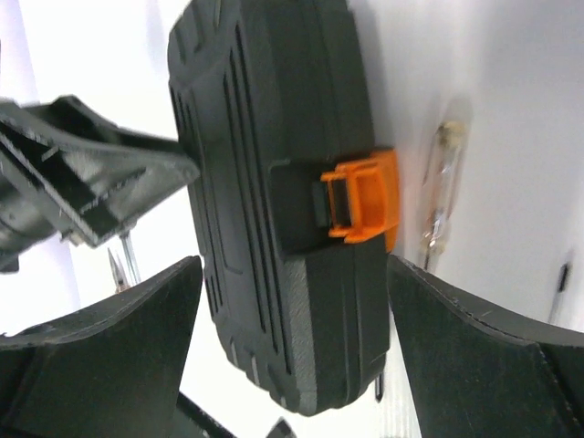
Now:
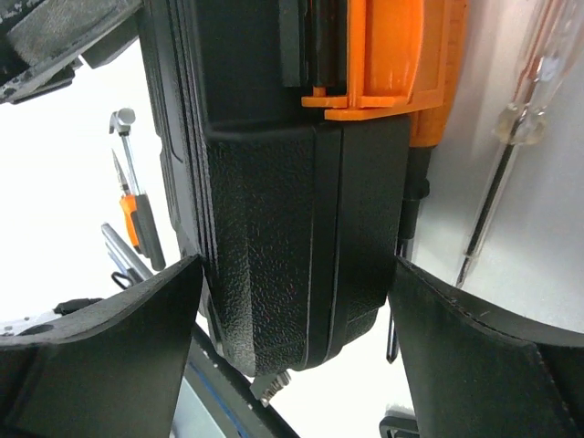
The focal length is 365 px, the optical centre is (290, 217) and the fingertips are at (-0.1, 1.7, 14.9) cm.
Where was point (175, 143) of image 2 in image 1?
[231, 260]
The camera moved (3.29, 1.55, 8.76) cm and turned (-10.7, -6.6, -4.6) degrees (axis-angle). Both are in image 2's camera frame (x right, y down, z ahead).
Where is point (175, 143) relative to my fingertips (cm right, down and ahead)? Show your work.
Same point in image 1: (231, 260)
Lens distortion: small
With the camera's turn undone = (231, 260) rotated by (10.7, 6.6, 4.6) degrees = (273, 188)
Disparity in x = 273 - 175 = 98 px
Pixels from centre = 273 - 290 = -17 px
Depth = (focal length * move right - pixels from centre * move ahead) / disparity = (365 * 3.29 - (-17) * 8.76) / 98 = (1200.85 - (-148.92)) / 98 = 1349.77 / 98 = 13.8 cm
Right of the camera = (x - centre x) * depth / focal length = (175 - 290) * 13.8 / 365 = -4.3 cm
Down from the camera = (y - centre y) * depth / focal length = (143 - 217) * 13.8 / 365 = -2.8 cm
From the fingertips = (right, down, depth) - fingertips = (-4.3, -2.8, 13.8) - (-0.1, 1.7, 14.9) = (-4.2, -4.5, -1.1) cm
Between the fingers? no
